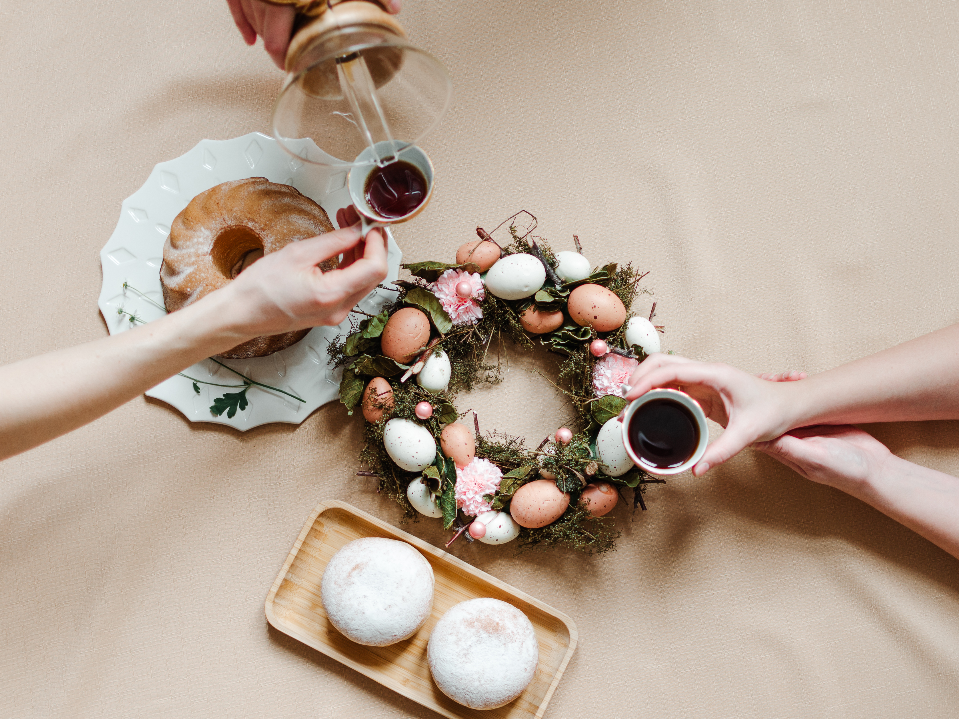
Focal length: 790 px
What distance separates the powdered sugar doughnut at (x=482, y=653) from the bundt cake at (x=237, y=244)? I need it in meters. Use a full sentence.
The Euclidean distance from the powdered sugar doughnut at (x=482, y=653) to the bundt cake at (x=237, y=244) measures 0.396 m.
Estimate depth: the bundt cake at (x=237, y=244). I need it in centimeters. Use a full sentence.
In camera coordinates, the bundt cake at (x=237, y=244) has a depth of 68.3 cm.
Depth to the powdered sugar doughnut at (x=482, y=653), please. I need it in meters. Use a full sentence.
The distance between the lens and the powdered sugar doughnut at (x=482, y=653) is 0.627 m.
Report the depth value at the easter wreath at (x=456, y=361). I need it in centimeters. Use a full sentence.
The camera is separated from the easter wreath at (x=456, y=361) by 67.3 cm.
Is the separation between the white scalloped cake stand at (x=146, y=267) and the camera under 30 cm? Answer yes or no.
No
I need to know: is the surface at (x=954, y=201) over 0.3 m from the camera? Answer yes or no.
Yes
